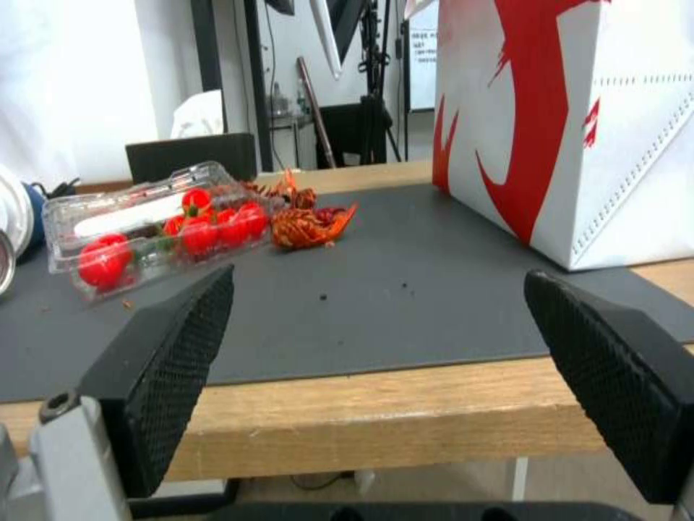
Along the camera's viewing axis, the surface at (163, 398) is 7.9 cm out.
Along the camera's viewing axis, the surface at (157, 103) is 79.5 cm out.
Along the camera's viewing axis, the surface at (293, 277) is 29.9 cm out.
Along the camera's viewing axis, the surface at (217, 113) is 72.5 cm out.
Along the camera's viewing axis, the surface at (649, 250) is 25.4 cm out.
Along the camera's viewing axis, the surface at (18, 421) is 17.9 cm out.
